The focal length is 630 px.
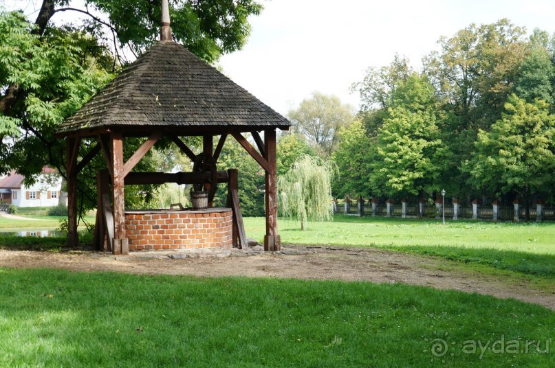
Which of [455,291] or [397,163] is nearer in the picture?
[455,291]

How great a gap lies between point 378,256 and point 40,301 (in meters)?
8.85

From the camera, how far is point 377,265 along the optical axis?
43.4 ft

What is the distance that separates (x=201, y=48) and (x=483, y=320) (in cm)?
1431

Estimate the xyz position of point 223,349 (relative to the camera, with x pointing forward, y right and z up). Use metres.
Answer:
(6.52, -0.56, -1.71)

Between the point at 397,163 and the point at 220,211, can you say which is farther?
the point at 397,163

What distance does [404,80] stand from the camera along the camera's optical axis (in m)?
63.4

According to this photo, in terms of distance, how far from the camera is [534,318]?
7.92 metres

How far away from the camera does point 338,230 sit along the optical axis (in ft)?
124

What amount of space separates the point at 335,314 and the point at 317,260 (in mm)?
5650

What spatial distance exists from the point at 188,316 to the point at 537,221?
4110 centimetres

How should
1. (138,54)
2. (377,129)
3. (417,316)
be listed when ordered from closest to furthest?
(417,316) → (138,54) → (377,129)

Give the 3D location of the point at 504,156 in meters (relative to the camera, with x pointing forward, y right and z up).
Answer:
(43.62, 15.71, 1.88)

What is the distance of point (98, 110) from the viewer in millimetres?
14398

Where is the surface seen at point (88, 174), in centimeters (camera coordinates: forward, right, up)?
(2000, -600, 29)

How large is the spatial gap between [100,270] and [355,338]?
6179 mm

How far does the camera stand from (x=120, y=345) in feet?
21.5

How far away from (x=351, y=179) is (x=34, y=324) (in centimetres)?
5676

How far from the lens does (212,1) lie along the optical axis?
843 inches

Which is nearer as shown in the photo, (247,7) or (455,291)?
(455,291)

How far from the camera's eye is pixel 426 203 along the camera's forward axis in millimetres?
55250

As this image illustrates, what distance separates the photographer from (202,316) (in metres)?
7.72

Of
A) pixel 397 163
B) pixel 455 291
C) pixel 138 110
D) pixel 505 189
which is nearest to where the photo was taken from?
pixel 455 291
